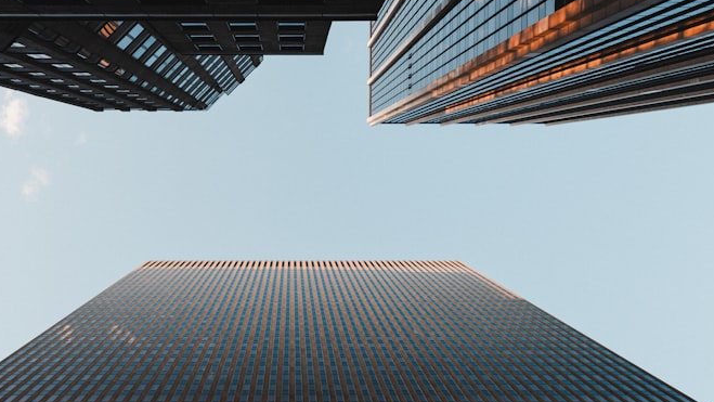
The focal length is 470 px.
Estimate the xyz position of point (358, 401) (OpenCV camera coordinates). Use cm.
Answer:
(-38, 3181, 7554)

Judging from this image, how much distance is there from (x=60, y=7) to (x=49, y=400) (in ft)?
226

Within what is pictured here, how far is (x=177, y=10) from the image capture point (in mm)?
26141

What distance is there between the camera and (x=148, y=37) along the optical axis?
1825 inches

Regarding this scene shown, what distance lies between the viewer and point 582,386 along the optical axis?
85.8 metres

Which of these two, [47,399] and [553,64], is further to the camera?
[47,399]

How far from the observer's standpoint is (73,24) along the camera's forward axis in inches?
1356

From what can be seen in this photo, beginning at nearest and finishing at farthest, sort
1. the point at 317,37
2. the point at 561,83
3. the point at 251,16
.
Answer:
the point at 251,16 < the point at 317,37 < the point at 561,83

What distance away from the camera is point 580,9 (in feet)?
111

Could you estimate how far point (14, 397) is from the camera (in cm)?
6803

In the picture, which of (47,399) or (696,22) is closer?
(696,22)

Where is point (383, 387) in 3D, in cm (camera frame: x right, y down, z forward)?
(374, 3133, 8062)

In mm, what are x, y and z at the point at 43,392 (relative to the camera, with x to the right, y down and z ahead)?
(-50963, 31140, 70007)

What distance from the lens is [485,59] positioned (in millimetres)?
51987

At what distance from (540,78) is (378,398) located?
5272 centimetres

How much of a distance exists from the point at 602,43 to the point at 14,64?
54.0m

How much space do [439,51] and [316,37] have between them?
37664 millimetres

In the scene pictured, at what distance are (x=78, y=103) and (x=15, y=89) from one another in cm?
1467

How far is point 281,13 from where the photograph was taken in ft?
94.1

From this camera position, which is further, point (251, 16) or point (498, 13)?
point (498, 13)

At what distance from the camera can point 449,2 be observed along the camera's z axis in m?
70.3

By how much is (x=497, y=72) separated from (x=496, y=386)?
182 feet

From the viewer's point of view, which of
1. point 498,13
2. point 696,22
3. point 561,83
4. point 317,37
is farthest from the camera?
point 561,83
